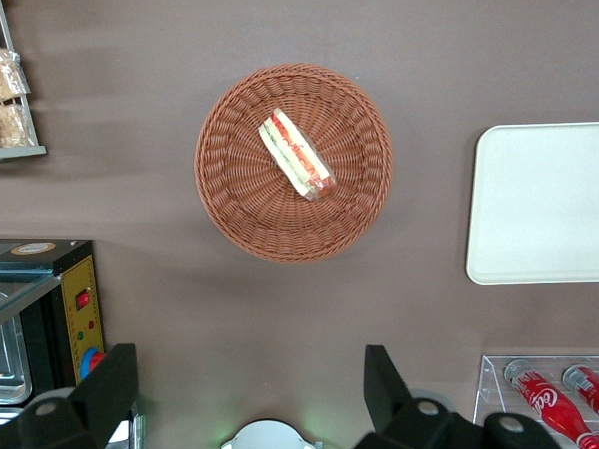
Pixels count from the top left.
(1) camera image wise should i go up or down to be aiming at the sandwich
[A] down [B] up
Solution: B
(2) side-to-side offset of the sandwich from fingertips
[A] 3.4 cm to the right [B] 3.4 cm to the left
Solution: A
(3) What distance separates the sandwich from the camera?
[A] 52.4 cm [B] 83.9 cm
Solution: A
